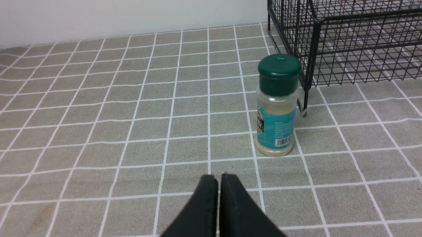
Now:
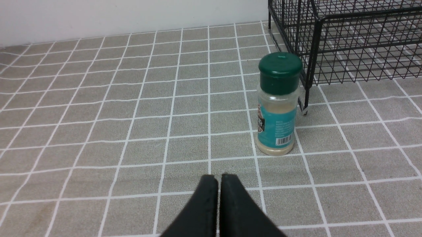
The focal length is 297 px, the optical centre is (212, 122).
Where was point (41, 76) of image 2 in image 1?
[42, 78]
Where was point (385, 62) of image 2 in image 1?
[384, 63]
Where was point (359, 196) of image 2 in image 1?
[358, 197]
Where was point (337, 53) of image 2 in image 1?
[336, 55]
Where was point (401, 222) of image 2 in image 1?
[400, 223]
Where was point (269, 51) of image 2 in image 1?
[268, 53]
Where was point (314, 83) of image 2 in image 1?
[313, 85]
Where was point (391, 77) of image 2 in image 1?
[389, 79]
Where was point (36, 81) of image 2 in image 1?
[36, 83]
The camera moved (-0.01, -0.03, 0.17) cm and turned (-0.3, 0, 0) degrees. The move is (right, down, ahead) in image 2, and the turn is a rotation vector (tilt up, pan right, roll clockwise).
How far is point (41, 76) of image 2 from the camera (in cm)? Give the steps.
Match in image 1: (42, 78)
Lens distortion: small
With the camera's turn undone = (42, 78) rotated by (0.3, 0, 0) degrees = (42, 76)
Shift in x = 42 - 41 = 1 px, too small to triangulate
Depth ≈ 46.9 cm
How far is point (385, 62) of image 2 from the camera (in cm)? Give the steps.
Match in image 1: (384, 63)
Lens distortion: small
With the camera's turn undone = (384, 63) rotated by (0.3, 0, 0) degrees = (384, 61)
Shift in x = 384 - 385 = -1 px, too small to triangulate
Depth ≈ 41.3 cm
